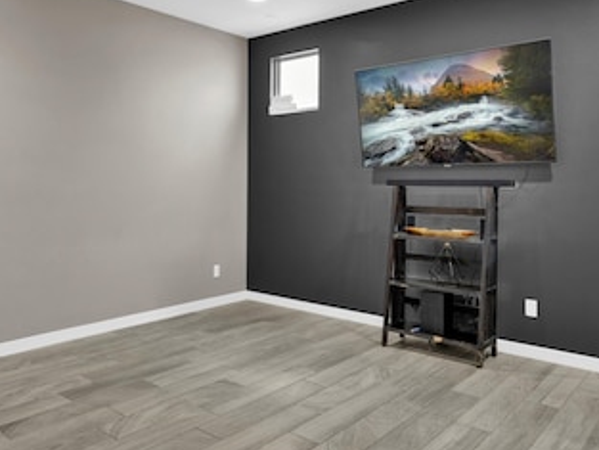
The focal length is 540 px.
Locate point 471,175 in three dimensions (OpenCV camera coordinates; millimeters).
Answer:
(1341, -417, 4502)

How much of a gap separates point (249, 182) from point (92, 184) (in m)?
1.94

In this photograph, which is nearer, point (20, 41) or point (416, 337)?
point (20, 41)

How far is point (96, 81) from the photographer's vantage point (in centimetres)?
421

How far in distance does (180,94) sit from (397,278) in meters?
2.55

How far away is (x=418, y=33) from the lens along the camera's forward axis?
462 centimetres

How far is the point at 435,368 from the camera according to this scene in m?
3.95

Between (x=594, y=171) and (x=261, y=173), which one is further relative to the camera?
(x=261, y=173)

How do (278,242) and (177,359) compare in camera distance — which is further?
(278,242)

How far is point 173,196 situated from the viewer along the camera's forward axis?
16.2 ft

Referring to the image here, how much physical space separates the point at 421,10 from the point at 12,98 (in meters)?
3.38

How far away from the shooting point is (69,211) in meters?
4.11

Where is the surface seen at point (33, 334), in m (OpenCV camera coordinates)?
(-2.03, 0.82, 3.93)

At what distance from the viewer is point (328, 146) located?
521cm

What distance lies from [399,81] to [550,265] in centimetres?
184

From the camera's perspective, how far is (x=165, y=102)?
4789 mm

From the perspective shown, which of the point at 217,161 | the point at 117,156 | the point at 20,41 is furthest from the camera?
the point at 217,161

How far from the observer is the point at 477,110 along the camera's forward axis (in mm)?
4319

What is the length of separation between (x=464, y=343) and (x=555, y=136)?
1.61 metres

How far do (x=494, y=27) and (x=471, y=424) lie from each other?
9.44ft

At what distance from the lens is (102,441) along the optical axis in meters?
2.62

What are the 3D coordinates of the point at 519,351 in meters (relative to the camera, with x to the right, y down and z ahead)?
(1.58, 0.91, 4.32)

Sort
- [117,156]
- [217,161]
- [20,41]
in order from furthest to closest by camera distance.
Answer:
1. [217,161]
2. [117,156]
3. [20,41]
